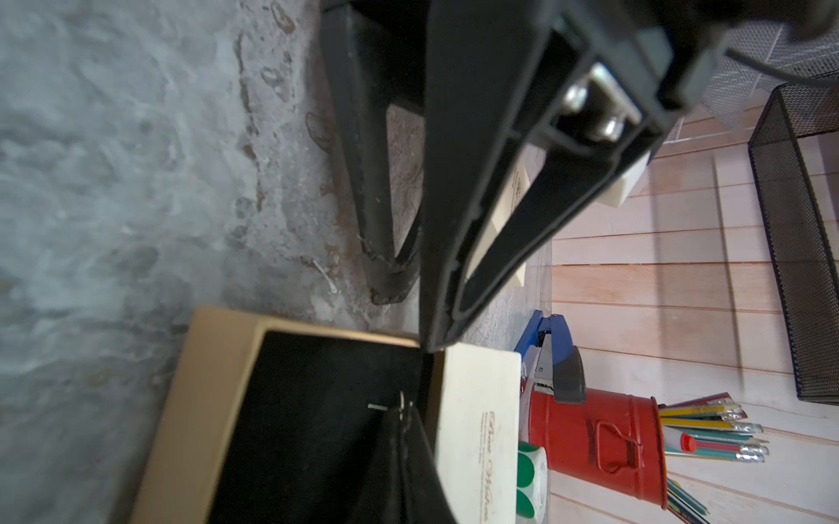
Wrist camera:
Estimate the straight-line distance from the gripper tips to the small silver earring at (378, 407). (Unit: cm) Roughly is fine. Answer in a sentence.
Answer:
The small silver earring at (378, 407) lies roughly 1 cm from the fingertips.
